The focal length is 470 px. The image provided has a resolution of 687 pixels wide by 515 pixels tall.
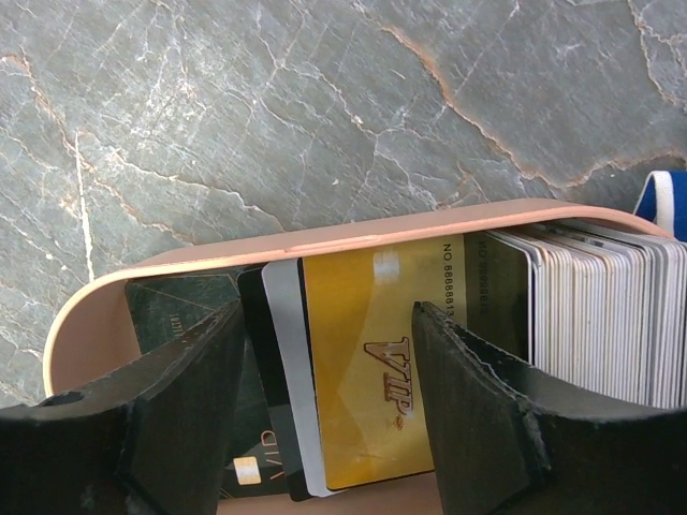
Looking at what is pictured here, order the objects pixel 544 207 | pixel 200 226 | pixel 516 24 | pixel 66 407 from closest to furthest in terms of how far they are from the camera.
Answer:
pixel 66 407
pixel 544 207
pixel 516 24
pixel 200 226

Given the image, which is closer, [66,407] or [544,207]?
[66,407]

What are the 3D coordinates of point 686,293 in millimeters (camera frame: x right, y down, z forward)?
(76, 8, 103)

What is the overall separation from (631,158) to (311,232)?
0.353 ft

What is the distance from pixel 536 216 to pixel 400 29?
0.256ft

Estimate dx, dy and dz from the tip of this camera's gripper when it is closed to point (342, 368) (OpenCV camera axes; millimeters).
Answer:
(5, 19, 2)

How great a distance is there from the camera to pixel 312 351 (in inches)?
5.91

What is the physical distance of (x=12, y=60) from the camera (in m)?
0.16

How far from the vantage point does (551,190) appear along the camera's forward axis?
0.16m

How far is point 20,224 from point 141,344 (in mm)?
70

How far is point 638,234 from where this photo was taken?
11.6 centimetres

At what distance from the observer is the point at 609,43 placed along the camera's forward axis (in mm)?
147

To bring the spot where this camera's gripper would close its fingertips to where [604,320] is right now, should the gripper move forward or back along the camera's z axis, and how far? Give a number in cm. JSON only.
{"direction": "back", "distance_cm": 4.3}

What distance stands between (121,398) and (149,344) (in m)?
0.09

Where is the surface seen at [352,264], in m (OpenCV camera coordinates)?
(0.003, 0.002, 0.144)

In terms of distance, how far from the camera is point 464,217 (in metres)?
0.13

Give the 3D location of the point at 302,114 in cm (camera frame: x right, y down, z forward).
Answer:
(-1.4, -4.9, 15.8)

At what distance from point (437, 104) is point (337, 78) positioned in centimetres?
3.4

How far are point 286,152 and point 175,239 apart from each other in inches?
2.08

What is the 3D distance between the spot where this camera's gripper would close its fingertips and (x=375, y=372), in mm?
26

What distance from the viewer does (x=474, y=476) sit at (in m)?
0.09

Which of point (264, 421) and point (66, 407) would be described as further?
point (264, 421)

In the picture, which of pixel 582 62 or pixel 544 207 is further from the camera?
pixel 582 62

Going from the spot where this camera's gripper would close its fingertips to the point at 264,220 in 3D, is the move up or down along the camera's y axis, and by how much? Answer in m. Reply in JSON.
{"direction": "up", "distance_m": 0.031}

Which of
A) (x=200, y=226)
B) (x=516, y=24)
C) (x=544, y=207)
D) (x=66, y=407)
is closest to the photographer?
(x=66, y=407)

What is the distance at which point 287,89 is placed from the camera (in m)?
0.16

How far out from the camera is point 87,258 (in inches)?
6.88
